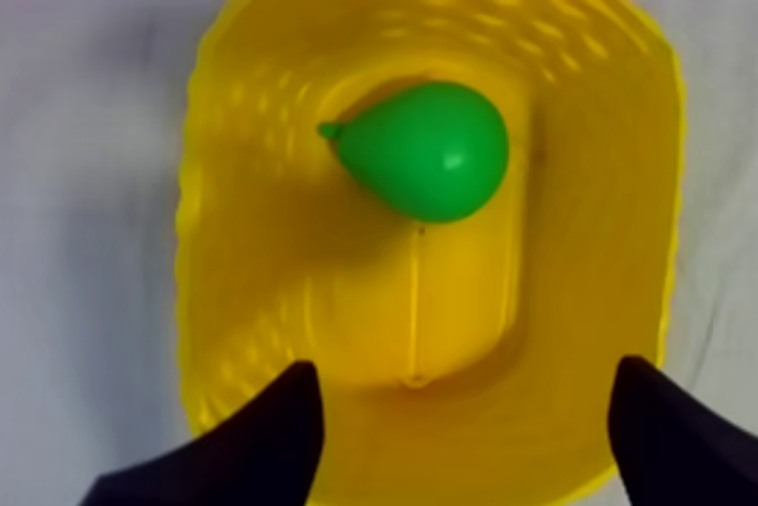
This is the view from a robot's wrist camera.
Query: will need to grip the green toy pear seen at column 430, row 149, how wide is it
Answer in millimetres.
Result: 70 millimetres
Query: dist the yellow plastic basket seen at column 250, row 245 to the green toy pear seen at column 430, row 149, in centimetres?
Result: 9.0 centimetres
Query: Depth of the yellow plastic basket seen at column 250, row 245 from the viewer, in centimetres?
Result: 23.5 centimetres
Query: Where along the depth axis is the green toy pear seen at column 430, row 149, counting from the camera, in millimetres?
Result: 228 millimetres
